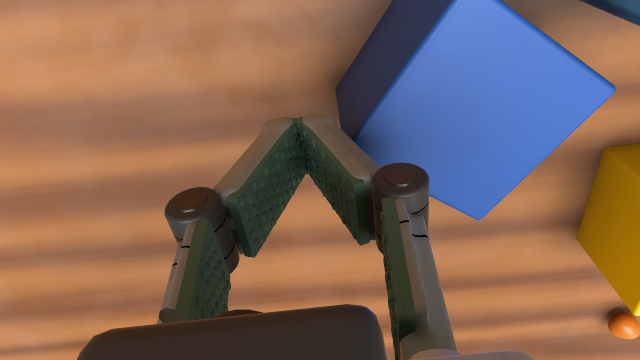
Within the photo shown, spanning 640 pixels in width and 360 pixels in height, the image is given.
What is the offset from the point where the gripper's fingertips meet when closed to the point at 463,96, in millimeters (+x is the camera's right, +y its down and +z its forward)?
(56, -19, -13)

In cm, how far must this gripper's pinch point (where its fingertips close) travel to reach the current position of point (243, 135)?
7.1

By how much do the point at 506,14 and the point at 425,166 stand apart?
5.8 cm

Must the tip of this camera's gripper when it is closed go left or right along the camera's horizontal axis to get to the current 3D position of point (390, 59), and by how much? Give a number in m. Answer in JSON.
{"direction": "right", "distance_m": 0.032}

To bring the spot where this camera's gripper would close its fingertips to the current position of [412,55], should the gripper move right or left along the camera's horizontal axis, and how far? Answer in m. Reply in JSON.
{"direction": "right", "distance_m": 0.037}

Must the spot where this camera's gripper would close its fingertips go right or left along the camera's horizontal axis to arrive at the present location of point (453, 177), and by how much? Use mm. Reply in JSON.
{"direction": "right", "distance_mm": 59}

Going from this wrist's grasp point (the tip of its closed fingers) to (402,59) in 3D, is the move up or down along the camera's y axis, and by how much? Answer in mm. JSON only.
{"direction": "up", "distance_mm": 31}

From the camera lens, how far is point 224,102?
20.8cm

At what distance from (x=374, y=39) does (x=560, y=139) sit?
84mm

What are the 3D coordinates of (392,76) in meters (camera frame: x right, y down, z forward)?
(0.025, -0.036, 0.144)

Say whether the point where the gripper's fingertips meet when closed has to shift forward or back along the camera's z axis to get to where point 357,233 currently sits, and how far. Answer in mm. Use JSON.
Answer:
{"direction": "back", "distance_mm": 29}

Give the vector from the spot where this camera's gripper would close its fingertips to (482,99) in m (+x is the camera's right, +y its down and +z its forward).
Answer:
(0.063, -0.018, -0.012)

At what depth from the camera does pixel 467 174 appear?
16.4 centimetres

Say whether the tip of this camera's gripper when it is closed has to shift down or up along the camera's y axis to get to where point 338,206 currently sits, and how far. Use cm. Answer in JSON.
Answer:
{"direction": "down", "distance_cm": 1.9}

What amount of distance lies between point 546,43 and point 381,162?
0.219ft

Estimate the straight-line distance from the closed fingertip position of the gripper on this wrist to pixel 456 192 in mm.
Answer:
64

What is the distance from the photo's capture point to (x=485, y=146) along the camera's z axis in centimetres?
15.7

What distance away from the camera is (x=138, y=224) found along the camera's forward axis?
0.252 metres

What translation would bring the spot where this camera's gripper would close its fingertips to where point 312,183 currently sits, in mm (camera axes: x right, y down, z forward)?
(2, 12, 80)

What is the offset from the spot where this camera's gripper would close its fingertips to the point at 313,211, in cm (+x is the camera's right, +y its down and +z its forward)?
(0.3, 2.9, 9.2)
